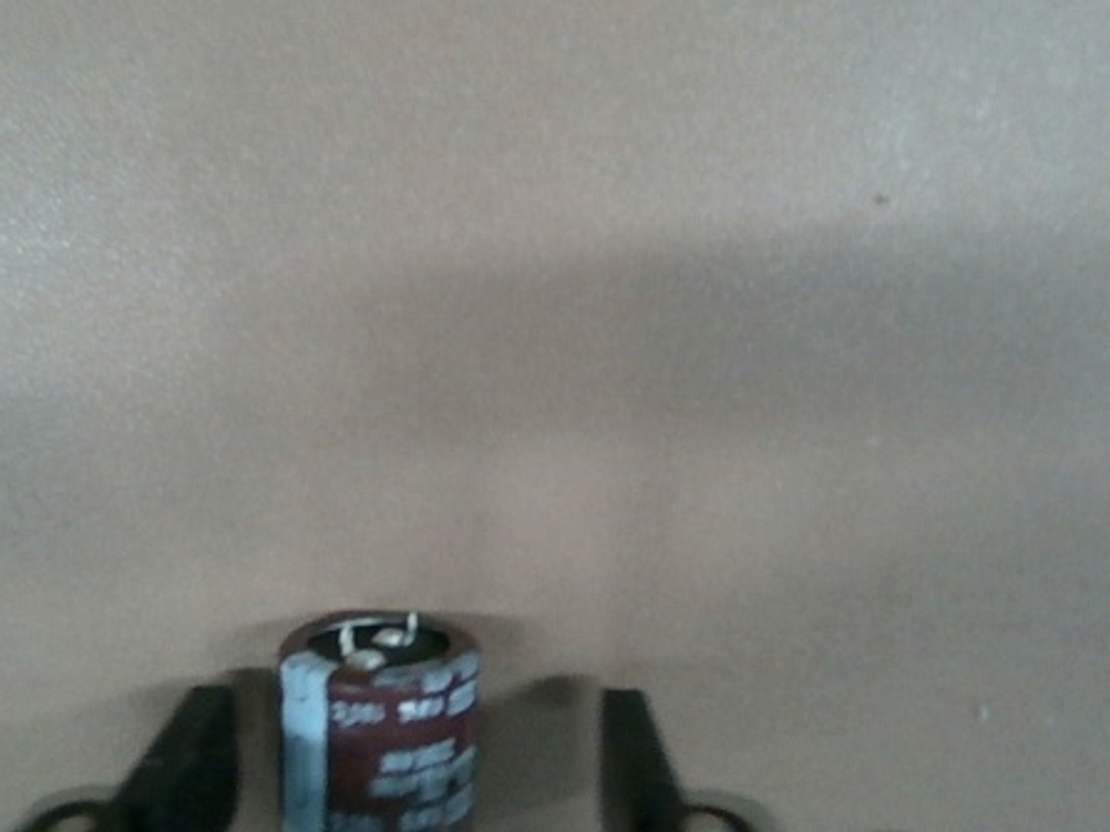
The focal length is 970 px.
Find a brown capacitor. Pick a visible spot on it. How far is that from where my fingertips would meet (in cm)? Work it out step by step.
Where the fingertips would meet: at (414, 766), depth ≈ 16.4 cm
Brown capacitor: at (381, 825), depth ≈ 13.4 cm
Forward = object depth − fingertip depth = 13.4 − 16.4 = -3.0 cm
Right of the fingertips ≈ -0.3 cm
Down from the fingertips ≈ -0.3 cm
Straight-line distance = √(forward² + right² + down²) = √((-3.0)² + (-0.3)² + (-0.3)²) = 3.0 cm
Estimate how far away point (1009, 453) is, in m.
0.16
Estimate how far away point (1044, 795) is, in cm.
16.9
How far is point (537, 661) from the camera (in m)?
0.16
